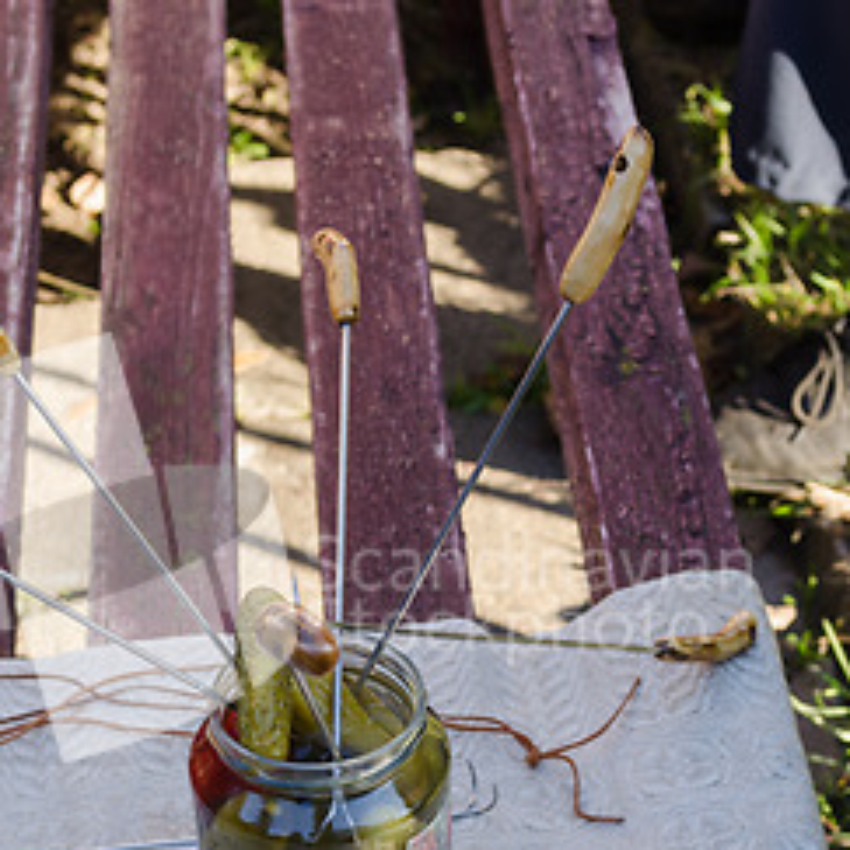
Q1. Of the two, pixel (348,526) and the jar rim seen at (330,767), which one is farther back?
A1. pixel (348,526)

Q2. Of the two, pixel (760,113) and pixel (71,225), which one is farther back?
A2. pixel (71,225)

Q3. Let me know the depth of pixel (491,288).
A3. 2.45 metres

Q4. So how far is pixel (760,113) from the jar rim seen at (330,767)?
A4. 1.03 metres

Q5. Give the 3D distance separating pixel (71,225) and pixel (491,288).
A5. 0.43 metres

